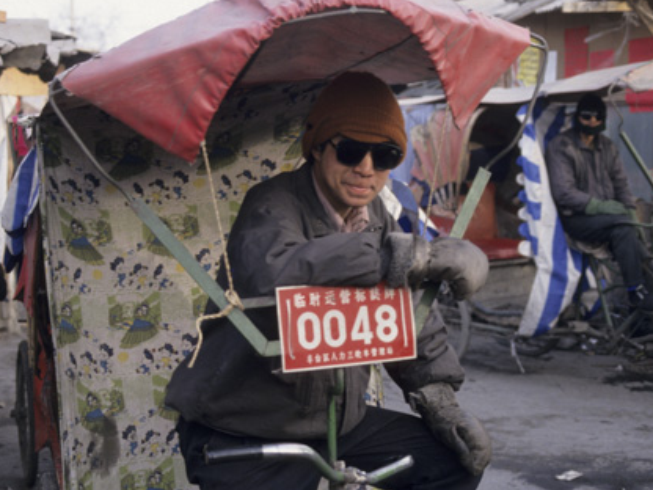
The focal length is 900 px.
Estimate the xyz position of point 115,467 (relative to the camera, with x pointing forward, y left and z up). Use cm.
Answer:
(360, 85, -89)

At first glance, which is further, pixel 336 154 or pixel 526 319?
pixel 526 319

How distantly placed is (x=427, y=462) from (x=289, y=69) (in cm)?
159

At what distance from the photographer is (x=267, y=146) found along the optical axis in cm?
394

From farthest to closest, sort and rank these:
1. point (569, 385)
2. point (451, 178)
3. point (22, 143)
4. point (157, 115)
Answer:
point (451, 178) → point (569, 385) → point (22, 143) → point (157, 115)

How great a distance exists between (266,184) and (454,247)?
63cm

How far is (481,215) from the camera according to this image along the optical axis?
31.6ft

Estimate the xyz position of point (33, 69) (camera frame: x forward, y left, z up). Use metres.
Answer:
(6.26, 2.05, 1.22)

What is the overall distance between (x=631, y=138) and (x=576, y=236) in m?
2.67

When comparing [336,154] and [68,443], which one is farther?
[68,443]

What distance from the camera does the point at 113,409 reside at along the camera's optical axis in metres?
3.61

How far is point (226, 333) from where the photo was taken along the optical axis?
8.60ft

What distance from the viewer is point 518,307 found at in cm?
877

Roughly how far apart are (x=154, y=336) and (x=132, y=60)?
1659 mm

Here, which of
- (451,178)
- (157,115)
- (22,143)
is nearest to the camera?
(157,115)

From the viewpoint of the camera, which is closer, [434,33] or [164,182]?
[434,33]

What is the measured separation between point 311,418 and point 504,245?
6.43 meters

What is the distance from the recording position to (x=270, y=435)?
103 inches

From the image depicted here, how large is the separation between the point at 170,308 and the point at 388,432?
127cm

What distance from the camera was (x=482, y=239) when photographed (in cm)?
927

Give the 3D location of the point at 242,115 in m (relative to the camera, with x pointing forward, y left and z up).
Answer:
(3.83, 0.36, 0.55)

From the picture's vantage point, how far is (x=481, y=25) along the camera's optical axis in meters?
2.56

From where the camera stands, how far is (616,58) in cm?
961
